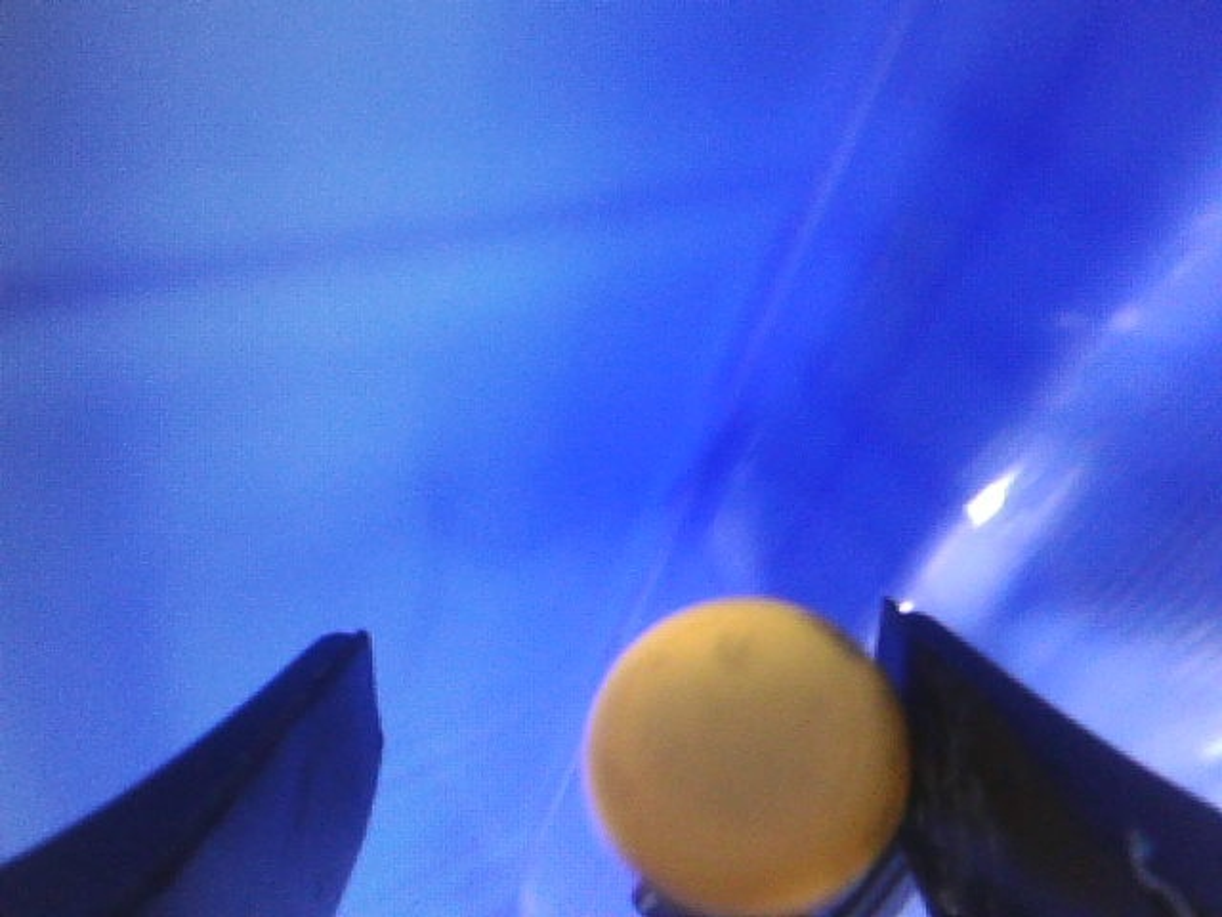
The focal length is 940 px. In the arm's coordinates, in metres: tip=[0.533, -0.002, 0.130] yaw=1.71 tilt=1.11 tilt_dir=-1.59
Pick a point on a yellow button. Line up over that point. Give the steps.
Yellow button: at (743, 753)
Going straight down, the gripper lands at: (629, 694)
Offset right in the image ≈ 0.019 m
Offset up in the image ≈ 0.000 m
Image right, in the arm's axes = (cos(yaw), sin(yaw)) = (cos(1.71), sin(1.71)) = (-0.139, 0.990)
Image up, in the arm's axes = (-sin(yaw), cos(yaw)) = (-0.990, -0.139)
Move = offset right * image right + offset up * image up = 0.019 * (-0.139, 0.990) + 0.000 * (-0.990, -0.139) = (-0.003, 0.019) m
Goal = tip + move = (0.533, -0.002) + (-0.003, 0.019) = (0.530, 0.017) m
Distance to move = sqrt((-0.003)^2 + 0.019^2) = 0.019 m
Already lined up (within 0.02 m)? 0.019 < 0.02, so yes
